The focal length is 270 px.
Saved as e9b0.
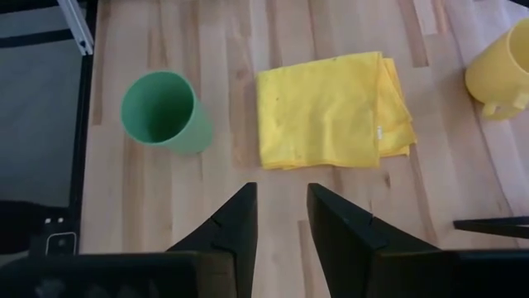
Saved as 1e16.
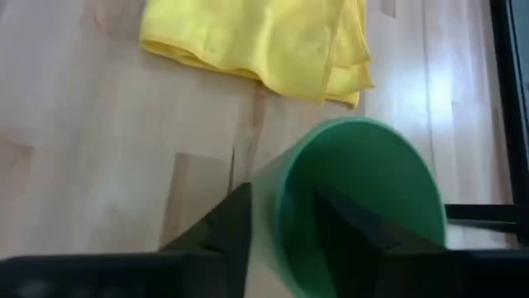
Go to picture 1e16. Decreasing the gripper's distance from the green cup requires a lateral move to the right.
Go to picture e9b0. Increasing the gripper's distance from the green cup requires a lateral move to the right.
